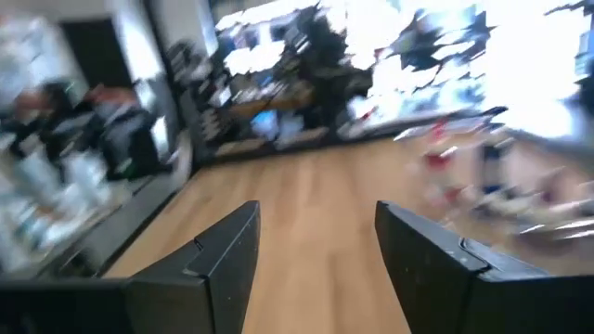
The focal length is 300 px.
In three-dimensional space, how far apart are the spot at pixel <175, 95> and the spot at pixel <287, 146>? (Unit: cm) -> 30.7 cm
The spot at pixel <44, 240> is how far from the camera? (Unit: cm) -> 202.2 cm
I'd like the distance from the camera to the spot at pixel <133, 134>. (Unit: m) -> 0.865 m
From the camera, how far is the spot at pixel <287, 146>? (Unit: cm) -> 80.2 cm
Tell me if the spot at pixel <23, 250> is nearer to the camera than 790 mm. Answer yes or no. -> no
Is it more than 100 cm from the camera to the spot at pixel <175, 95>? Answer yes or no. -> no
